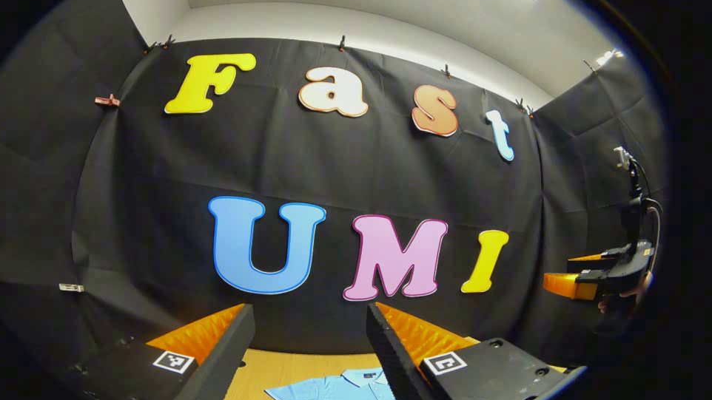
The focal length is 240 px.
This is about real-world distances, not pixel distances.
Tell me the distance between the spot at pixel (413, 234) and the spot at pixel (121, 266). Answer in a sentence. -> As the crow flies, the spot at pixel (413, 234) to the spot at pixel (121, 266) is 94.0 cm.
Tell me the distance between the spot at pixel (172, 241) and the spot at pixel (346, 264). Answer in a sentence. -> As the crow flies, the spot at pixel (172, 241) to the spot at pixel (346, 264) is 50.6 cm.
Tell me the distance between the spot at pixel (437, 220) and the spot at pixel (143, 333). Answer in a sentence. -> As the crow flies, the spot at pixel (437, 220) to the spot at pixel (143, 333) is 108.0 cm.
Please report the distance between the lens and the spot at pixel (143, 333). Answer in a sentence. -> The distance between the lens and the spot at pixel (143, 333) is 40.2 cm.
Of the spot at pixel (413, 234) and the spot at pixel (172, 241), is the latter farther from the camera? -> No
Say whether the spot at pixel (400, 212) is located less than 50 cm from the camera that shot this. -> No
